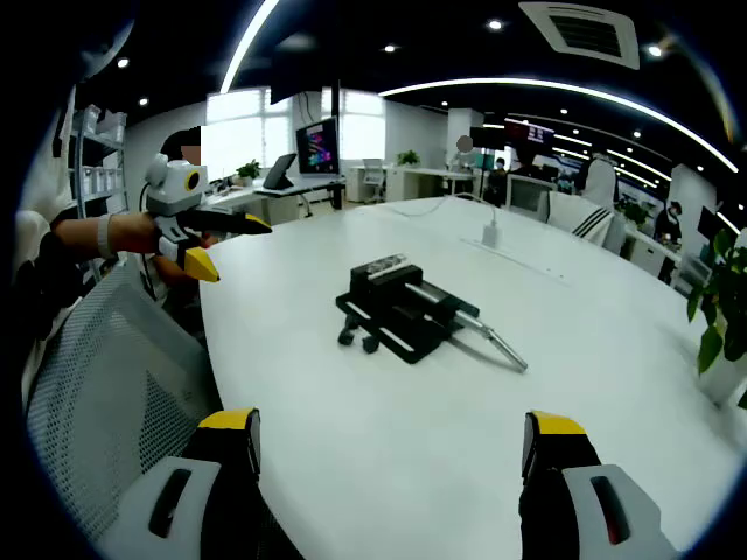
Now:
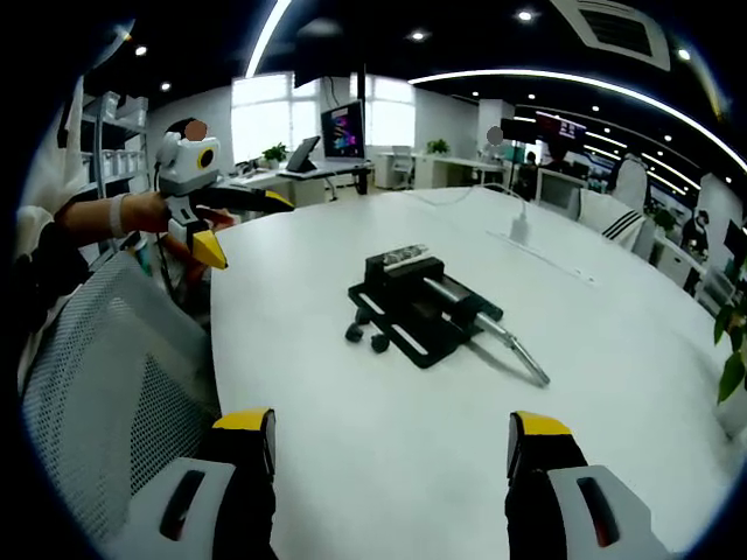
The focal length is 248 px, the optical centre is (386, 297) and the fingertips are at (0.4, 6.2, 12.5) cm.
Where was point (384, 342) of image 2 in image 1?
[374, 343]
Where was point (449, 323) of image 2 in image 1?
[432, 322]
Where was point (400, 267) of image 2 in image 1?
[383, 276]
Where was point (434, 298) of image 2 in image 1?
[416, 301]
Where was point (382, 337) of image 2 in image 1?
[371, 339]
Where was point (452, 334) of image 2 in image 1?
[435, 331]
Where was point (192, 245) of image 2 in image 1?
[183, 261]
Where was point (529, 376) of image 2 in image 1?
[508, 363]
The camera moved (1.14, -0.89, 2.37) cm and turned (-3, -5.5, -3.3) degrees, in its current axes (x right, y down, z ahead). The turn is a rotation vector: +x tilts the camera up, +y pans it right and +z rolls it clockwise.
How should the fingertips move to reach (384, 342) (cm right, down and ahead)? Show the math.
Same point in image 1: (374, 343)
Lens distortion: too large to triangulate
Depth ≈ 23.6 cm
Right of the camera = (x - centre x) · depth / focal length = (384 - 386) · 23.6 / 248 = -0.2 cm
Down from the camera = (y - centre y) · depth / focal length = (342 - 297) · 23.6 / 248 = 4.3 cm
Offset = (right, down, depth) - fingertips = (-0.2, 4.3, 23.6) - (0.4, 6.2, 12.5) = (-0.6, -1.9, 11.1) cm
Between the fingers? no
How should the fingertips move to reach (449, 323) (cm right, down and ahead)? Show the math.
Same point in image 1: (432, 322)
Lens distortion: too large to triangulate
Depth ≈ 24.0 cm
Right of the camera ≈ 6.3 cm
Down from the camera ≈ 2.7 cm
Offset = (right, down, depth) - fingertips = (6.3, 2.7, 24.0) - (0.4, 6.2, 12.5) = (5.9, -3.5, 11.5) cm
Between the fingers? no
